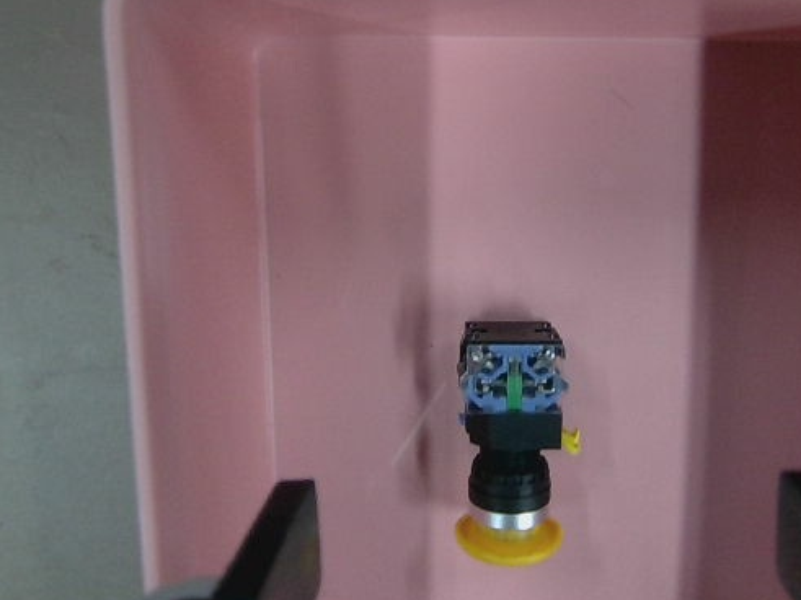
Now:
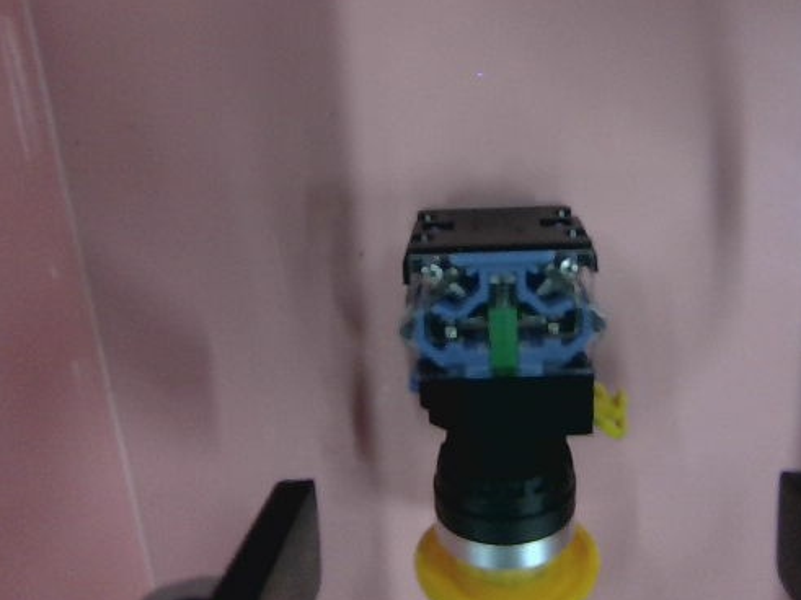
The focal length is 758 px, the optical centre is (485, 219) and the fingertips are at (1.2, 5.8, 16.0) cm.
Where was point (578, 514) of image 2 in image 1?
[551, 509]
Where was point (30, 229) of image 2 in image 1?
[253, 328]
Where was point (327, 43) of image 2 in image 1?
[423, 229]
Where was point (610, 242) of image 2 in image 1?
[572, 342]
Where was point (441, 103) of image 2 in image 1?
[481, 263]
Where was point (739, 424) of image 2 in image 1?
[648, 457]
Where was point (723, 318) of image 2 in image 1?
[637, 391]
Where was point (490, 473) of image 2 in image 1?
[503, 470]
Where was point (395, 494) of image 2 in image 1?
[439, 503]
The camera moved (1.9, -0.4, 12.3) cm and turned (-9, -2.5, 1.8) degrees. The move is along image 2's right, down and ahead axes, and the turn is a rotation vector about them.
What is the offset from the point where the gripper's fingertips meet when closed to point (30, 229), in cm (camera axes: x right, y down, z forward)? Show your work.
Same point in image 1: (253, 328)
Lens distortion: small
Without the rotation = (253, 328) rotated by (9, 2.5, -1.8) degrees = (293, 214)
Parallax in x = 293 − 30 = 263 px
Pixels from centre = 293 − 485 = -192 px
Depth = (focal length × move right − pixels from centre × move ahead) ÷ parallax = (758 × 1.9 − (-192) × 12.3) ÷ 263 = (1440.2 − (-2361.6)) ÷ 263 = 3801.8 ÷ 263 = 14.5 cm
Right of the camera = (x − centre x) × depth ÷ focal length = (30 − 485) × 14.5 ÷ 758 = -8.7 cm
Down from the camera = (y − centre y) × depth ÷ focal length = (229 − 219) × 14.5 ÷ 758 = 0.2 cm
Offset = (right, down, depth) − fingertips = (-8.7, 0.2, 14.5) − (1.2, 5.8, 16.0) = (-9.9, -5.6, -1.5) cm
Would the fingertips close on that exact spot? no
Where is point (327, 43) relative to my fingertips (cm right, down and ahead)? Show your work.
Same point in image 1: (423, 229)
Lens distortion: small
Without the rotation = (423, 229) rotated by (9, 2.5, -1.8) degrees = (454, 111)
Parallax in x = 454 − 327 = 127 px
Pixels from centre = 454 − 485 = -31 px
Depth = (focal length × move right − pixels from centre × move ahead) ÷ parallax = (758 × 1.9 − (-31) × 12.3) ÷ 127 = (1440.2 − (-381.3)) ÷ 127 = 1821.5 ÷ 127 = 14.3 cm
Right of the camera = (x − centre x) × depth ÷ focal length = (327 − 485) × 14.3 ÷ 758 = -3.0 cm
Down from the camera = (y − centre y) × depth ÷ focal length = (43 − 219) × 14.3 ÷ 758 = -3.3 cm
Offset = (right, down, depth) − fingertips = (-3.0, -3.3, 14.3) − (1.2, 5.8, 16.0) = (-4.2, -9.1, -1.7) cm
Would the fingertips close on that exact spot? no
